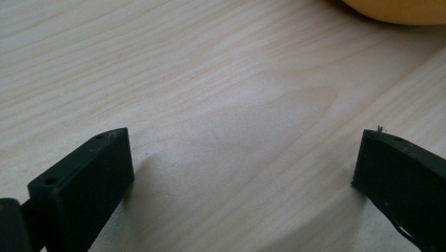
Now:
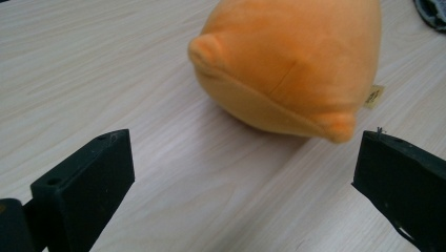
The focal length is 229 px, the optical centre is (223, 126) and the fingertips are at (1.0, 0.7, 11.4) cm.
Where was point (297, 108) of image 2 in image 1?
out of view
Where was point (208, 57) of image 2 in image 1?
out of view
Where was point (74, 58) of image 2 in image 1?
out of view
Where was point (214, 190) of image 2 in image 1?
[308, 91]
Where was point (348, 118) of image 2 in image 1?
out of view
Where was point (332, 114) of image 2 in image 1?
out of view
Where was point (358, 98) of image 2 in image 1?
out of view
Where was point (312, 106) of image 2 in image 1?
out of view
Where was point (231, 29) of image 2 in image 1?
out of view
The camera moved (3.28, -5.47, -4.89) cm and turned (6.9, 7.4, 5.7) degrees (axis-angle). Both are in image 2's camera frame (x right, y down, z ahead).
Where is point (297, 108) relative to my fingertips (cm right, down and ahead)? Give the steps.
Same point in image 1: out of view, so can't triangulate
Estimated depth ≈ 12.1 cm
Right of the camera = (x − centre x) × depth / focal length = (297 − 223) × 12.1 / 229 = 3.9 cm
Down from the camera = (y − centre y) × depth / focal length = (108 − 126) × 12.1 / 229 = -1.0 cm
From the fingertips = (right, down, depth) − fingertips = (3.9, -1.0, 12.1) − (1.0, 0.7, 11.4) = (2.9, -1.7, 0.7) cm
If I closed now, would that point be between the fingertips? maybe
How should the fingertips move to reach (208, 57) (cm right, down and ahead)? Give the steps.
Same point in image 1: out of view, so can't triangulate
Estimated depth ≈ 12.2 cm
Right of the camera = (x − centre x) × depth / focal length = (208 − 223) × 12.2 / 229 = -0.8 cm
Down from the camera = (y − centre y) × depth / focal length = (57 − 126) × 12.2 / 229 = -3.7 cm
From the fingertips = (right, down, depth) − fingertips = (-0.8, -3.7, 12.2) − (1.0, 0.7, 11.4) = (-1.8, -4.4, 0.8) cm
If I closed now, would that point be between the fingertips? no
